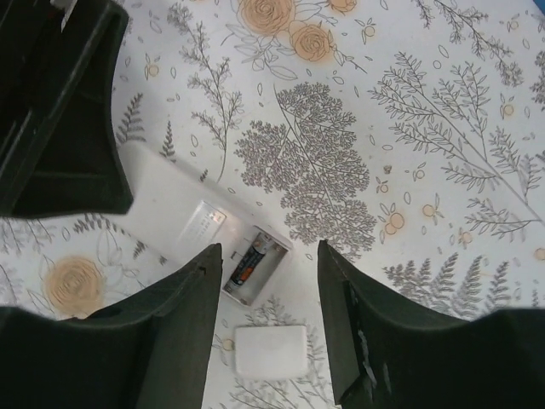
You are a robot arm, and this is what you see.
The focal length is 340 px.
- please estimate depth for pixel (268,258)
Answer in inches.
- Approximately 8.7 inches
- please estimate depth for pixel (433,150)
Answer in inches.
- Approximately 9.4 inches
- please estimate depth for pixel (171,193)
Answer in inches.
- Approximately 8.5 inches
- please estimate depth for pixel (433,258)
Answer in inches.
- Approximately 9.3 inches
